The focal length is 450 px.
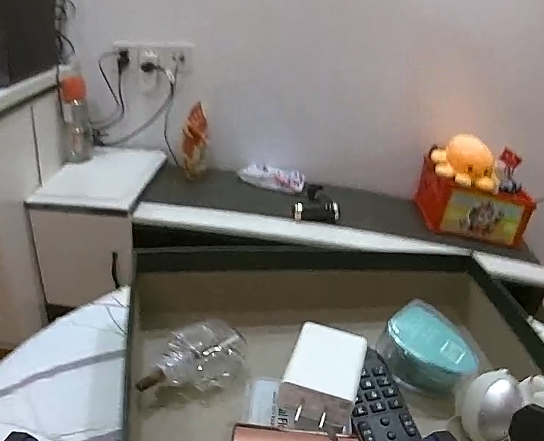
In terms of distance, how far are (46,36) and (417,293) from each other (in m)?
1.227

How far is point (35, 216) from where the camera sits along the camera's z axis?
108.2cm

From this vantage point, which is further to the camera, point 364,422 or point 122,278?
point 122,278

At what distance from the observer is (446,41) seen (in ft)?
3.945

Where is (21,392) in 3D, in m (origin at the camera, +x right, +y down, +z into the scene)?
(-0.158, 0.104, 0.235)

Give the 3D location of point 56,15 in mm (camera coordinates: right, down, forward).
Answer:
(-636, -673, 1180)

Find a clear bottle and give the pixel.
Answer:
(201,359)

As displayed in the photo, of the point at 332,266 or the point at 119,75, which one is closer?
the point at 332,266

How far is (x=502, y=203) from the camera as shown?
1.183 meters

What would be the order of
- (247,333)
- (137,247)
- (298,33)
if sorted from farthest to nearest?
(298,33) > (137,247) > (247,333)

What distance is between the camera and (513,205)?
3.887 ft

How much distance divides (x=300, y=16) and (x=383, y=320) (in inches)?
42.74

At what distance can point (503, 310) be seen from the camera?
1.032ft

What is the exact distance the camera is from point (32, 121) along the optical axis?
1.057m

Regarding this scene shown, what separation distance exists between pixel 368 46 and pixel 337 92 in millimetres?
171

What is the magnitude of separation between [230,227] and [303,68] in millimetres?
540

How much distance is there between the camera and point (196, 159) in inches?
51.18

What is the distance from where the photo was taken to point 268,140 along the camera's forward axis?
138.0cm
